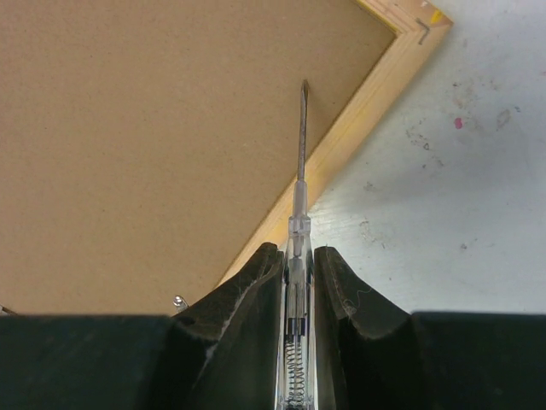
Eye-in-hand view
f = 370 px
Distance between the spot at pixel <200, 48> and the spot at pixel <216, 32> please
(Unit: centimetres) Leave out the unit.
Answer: 1.1
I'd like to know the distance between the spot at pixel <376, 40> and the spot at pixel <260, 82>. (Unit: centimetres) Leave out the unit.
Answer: 5.9
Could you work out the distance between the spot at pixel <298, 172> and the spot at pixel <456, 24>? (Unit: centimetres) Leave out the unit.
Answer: 9.8
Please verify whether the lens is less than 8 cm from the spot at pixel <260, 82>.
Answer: No
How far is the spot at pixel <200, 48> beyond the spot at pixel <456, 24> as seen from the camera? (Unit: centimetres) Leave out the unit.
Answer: 3.2
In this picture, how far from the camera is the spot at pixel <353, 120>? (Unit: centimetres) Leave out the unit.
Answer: 18.0
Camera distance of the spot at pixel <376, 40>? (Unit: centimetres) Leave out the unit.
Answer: 16.6
